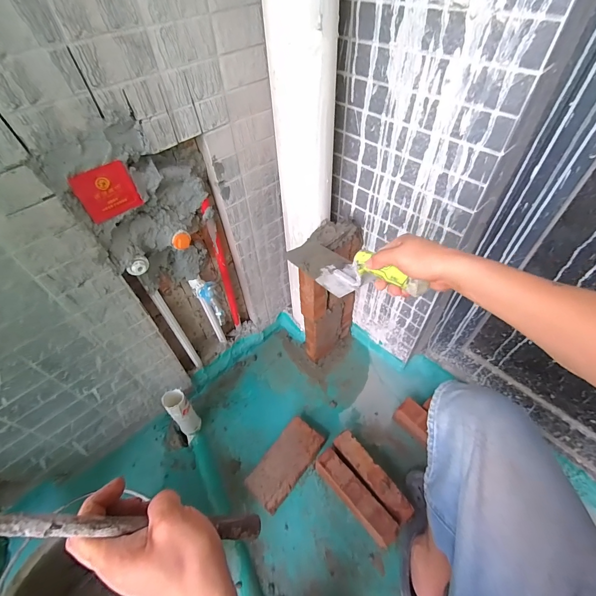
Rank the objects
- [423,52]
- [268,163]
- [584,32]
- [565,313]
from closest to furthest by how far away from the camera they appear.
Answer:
[565,313] < [584,32] < [423,52] < [268,163]

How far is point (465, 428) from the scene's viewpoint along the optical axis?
0.466m

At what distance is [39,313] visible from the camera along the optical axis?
1.676 ft

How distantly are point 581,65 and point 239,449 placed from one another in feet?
3.275

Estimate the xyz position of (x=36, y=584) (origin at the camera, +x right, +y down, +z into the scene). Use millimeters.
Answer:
(-459, 503, 546)

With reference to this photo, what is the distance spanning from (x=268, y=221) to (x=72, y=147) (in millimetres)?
416

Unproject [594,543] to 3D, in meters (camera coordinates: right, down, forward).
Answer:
(0.366, 0.304, 0.384)

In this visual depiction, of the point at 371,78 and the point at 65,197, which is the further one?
the point at 371,78

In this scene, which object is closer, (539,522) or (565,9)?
(565,9)

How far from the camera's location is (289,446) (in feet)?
2.692

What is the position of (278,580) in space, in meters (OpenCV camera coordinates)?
(-0.042, 0.623, 0.686)

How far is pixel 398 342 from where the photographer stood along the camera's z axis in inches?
35.51

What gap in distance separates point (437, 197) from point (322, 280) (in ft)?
0.841

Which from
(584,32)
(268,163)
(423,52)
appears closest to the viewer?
(584,32)

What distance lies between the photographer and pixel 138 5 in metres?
0.392

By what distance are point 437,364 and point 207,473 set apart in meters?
0.709

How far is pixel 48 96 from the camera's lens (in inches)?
14.98

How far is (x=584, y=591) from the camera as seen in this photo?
358 mm

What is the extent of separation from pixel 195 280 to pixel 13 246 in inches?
13.17

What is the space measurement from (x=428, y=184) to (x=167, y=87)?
454mm

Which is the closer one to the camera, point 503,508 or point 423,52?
point 503,508

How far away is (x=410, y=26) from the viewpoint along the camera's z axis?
445mm

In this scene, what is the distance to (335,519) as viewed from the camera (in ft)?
2.459
